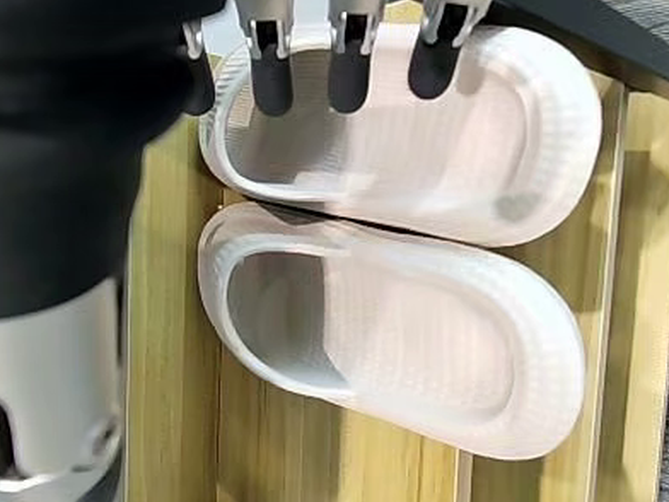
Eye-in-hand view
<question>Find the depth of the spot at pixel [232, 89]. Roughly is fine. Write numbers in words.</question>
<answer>Nine inches.</answer>
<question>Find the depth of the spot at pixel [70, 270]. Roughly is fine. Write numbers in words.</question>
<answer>Two inches.</answer>
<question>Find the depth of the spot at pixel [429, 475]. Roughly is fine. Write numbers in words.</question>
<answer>Twelve inches.</answer>
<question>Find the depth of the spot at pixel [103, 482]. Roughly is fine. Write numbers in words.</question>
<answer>Three inches.</answer>
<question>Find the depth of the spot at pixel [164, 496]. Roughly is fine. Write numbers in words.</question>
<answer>Fourteen inches.</answer>
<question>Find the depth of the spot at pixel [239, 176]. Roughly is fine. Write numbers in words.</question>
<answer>Ten inches.</answer>
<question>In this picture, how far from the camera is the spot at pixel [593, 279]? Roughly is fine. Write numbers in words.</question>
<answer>Fifteen inches.</answer>
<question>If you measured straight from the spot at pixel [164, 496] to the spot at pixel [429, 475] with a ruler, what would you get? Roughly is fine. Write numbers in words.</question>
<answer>Seven inches.</answer>
